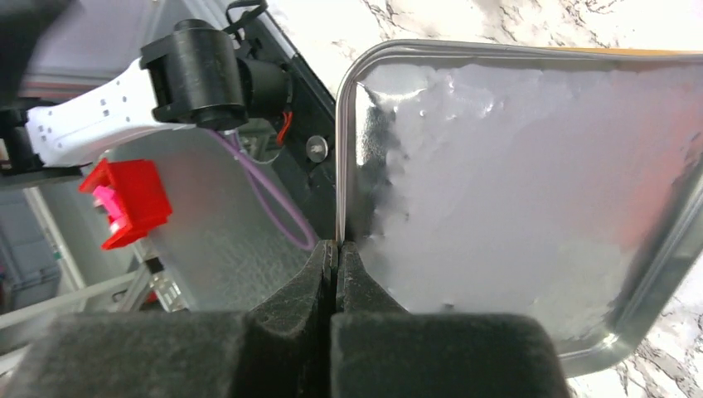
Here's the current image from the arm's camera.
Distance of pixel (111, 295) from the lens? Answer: Roughly 174.9 centimeters
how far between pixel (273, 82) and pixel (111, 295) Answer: Roughly 185.7 centimeters
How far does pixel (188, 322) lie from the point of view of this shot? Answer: Roughly 3.3 centimeters
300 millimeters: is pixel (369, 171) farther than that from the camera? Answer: No
